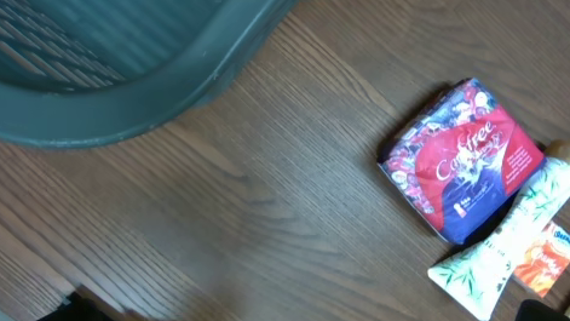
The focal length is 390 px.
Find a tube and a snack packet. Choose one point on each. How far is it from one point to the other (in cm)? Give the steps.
Tube: pixel (472, 274), depth: about 40.3 cm
Snack packet: pixel (553, 250), depth: about 42.6 cm
Gap across the image: about 10.1 cm
Depth gap = 42.6 - 40.3 = 2.3 cm
Straight-line distance = sqrt(gap across the image^2 + depth gap^2) = sqrt(10.1^2 + 2.3^2) = 10.4 cm
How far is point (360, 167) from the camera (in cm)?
42.9
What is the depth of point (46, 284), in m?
0.394
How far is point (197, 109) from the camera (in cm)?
40.7
